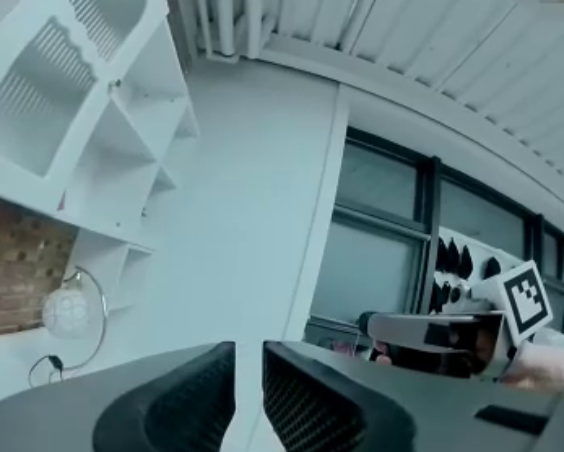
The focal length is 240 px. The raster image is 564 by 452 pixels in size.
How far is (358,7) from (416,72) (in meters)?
0.687

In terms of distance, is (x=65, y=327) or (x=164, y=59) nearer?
(x=65, y=327)

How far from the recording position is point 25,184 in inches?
11.32

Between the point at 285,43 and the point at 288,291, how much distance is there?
1677 mm

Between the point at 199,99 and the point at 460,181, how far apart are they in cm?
242.4

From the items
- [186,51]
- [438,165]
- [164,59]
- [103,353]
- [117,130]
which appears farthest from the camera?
[438,165]

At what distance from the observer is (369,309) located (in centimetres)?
171.4

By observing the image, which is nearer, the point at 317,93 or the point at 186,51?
the point at 186,51

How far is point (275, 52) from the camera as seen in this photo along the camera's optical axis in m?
1.489

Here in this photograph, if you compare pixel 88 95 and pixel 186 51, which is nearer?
pixel 88 95

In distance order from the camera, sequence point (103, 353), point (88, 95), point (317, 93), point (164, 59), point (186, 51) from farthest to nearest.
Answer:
point (317, 93), point (186, 51), point (103, 353), point (164, 59), point (88, 95)

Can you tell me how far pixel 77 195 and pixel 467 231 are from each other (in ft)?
9.441

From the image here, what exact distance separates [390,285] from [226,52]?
6.456ft

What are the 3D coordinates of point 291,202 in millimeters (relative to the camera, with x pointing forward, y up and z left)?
(1397, 134, -57)

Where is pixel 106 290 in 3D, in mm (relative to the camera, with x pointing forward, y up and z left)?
(724, -234, 615)

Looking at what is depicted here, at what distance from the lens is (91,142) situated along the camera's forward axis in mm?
704

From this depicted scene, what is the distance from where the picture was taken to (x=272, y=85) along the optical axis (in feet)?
5.153

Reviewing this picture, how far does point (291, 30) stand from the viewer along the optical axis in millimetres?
1501

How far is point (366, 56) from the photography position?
161.7cm

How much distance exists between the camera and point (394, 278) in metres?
1.801

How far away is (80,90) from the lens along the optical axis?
358 millimetres

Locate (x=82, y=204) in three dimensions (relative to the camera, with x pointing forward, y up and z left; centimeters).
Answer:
(73.8, 8.1, 74.3)

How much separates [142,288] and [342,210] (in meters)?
1.365
